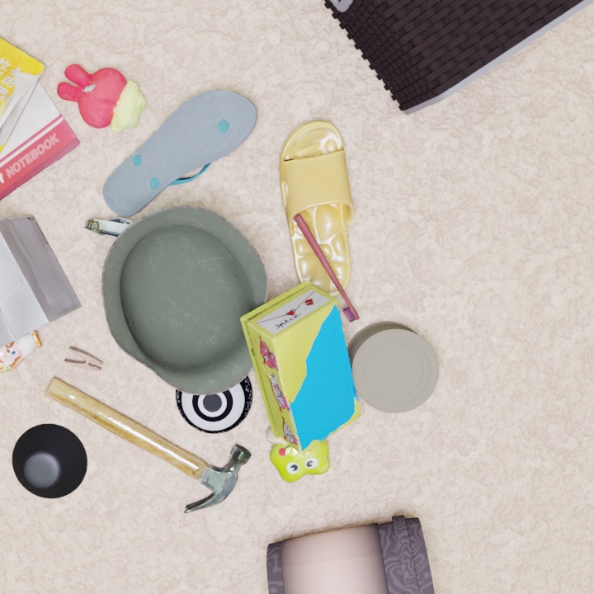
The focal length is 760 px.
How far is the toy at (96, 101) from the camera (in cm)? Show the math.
Edges: (58, 96), (144, 96)
Physical span parallel to the image plane ≈ 12.9 cm
Span in the image = 144 − 58 = 86 px
Depth = focal length × physical span ÷ span in the image = 760 × 12.9 ÷ 86 = 114.0 cm
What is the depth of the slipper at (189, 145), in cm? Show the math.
Edges: (104, 199), (252, 101)
Physical span parallel to the image plane ≈ 26.6 cm
Span in the image = √((252 − 104)² + (199 − 101)²) = 178 px
Depth = focal length × physical span ÷ span in the image = 760 × 26.6 ÷ 178 = 113.6 cm
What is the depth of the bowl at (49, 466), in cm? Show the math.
Edges: (11, 461), (87, 461)
Physical span parallel to the image plane ≈ 11.9 cm
Span in the image = 87 − 11 = 76 px
Depth = focal length × physical span ÷ span in the image = 760 × 11.9 ÷ 76 = 119.0 cm
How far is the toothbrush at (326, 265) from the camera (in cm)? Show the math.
Edges: (295, 214), (355, 321)
Physical span parallel to the image plane ≈ 17.7 cm
Span in the image = √((355 − 295)² + (321 − 214)²) = 123 px
Depth = focal length × physical span ÷ span in the image = 760 × 17.7 ÷ 123 = 109.4 cm
